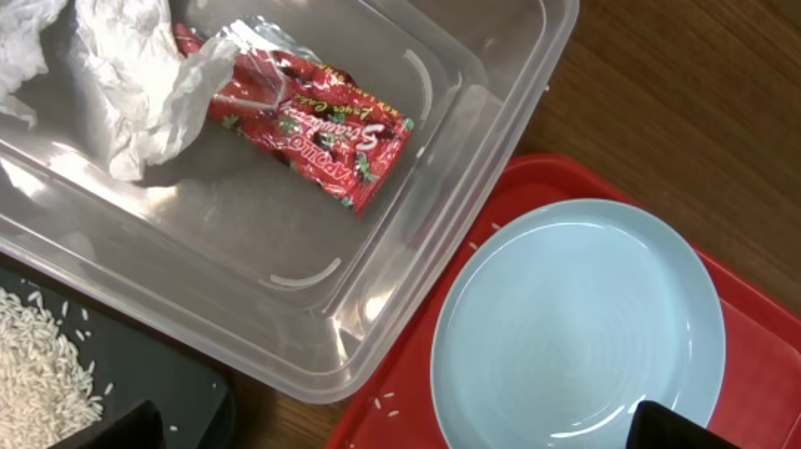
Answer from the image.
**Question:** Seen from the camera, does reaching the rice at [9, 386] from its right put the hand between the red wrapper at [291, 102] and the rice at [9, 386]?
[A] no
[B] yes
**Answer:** [B] yes

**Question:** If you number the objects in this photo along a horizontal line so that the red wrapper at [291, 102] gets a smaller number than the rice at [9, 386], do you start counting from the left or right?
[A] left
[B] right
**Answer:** [B] right

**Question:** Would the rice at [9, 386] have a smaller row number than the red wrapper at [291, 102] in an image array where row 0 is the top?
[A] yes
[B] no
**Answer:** [B] no

